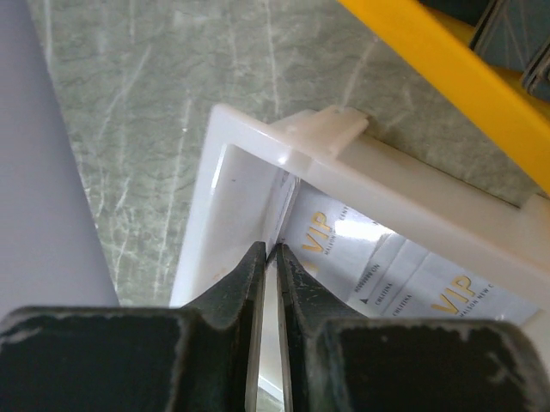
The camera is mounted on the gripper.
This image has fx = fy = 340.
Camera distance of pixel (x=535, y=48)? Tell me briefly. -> 11.3 cm, roughly.
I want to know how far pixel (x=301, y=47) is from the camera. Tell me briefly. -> Pixel (x=301, y=47) sits about 16.7 cm away.
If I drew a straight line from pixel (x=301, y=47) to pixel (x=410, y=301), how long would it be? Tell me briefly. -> My estimate is 14.9 cm.
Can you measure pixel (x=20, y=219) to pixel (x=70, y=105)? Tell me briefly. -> I'd say 10.9 cm.
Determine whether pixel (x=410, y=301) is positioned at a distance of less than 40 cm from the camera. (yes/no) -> Yes.
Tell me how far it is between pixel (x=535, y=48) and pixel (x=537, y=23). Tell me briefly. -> That's roughly 0.8 cm.
